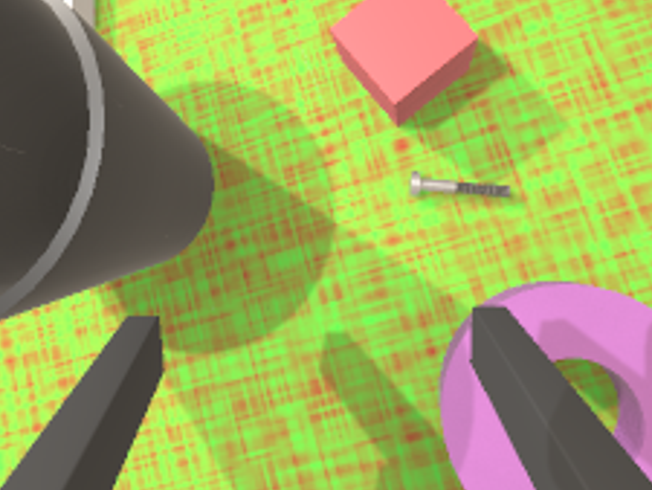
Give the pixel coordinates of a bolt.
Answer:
(456, 187)

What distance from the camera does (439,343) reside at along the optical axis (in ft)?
0.599

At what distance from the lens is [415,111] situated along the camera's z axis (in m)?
0.182

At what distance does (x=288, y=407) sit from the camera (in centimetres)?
19.0

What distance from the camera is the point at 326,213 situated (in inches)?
7.41

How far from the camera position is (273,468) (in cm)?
19.1

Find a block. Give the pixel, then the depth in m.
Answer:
(404, 44), 0.155 m
